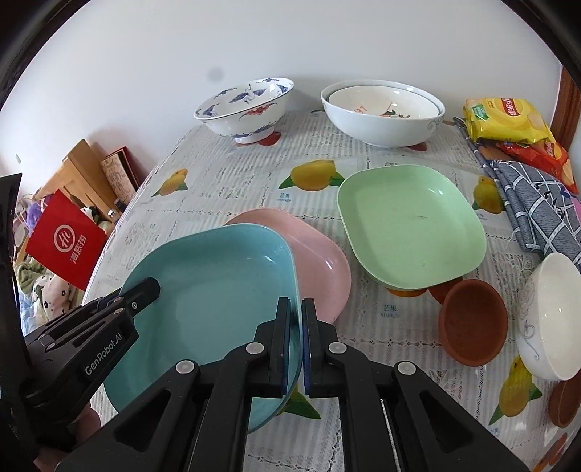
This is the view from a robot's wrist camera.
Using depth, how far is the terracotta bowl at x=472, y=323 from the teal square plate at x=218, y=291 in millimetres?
216 millimeters.
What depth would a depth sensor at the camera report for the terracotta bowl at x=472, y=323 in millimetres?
137 millimeters.
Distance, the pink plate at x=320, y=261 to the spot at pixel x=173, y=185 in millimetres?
293 millimeters.
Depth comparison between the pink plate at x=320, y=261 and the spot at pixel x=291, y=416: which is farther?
The pink plate at x=320, y=261.
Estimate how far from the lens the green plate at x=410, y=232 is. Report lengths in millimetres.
208 millimeters.
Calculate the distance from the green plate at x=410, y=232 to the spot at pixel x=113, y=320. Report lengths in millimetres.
253 millimeters.
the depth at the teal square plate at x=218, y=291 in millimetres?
170 millimeters.
